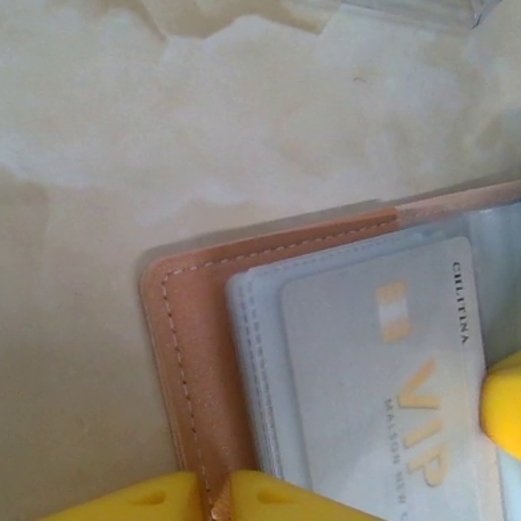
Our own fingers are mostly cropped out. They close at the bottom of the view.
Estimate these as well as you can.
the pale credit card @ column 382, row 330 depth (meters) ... 0.103
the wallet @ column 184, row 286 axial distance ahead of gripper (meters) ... 0.014
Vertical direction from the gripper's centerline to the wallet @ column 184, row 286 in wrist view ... up
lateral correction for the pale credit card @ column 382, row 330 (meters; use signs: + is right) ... +0.034
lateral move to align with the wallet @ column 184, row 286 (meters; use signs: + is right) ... -0.005
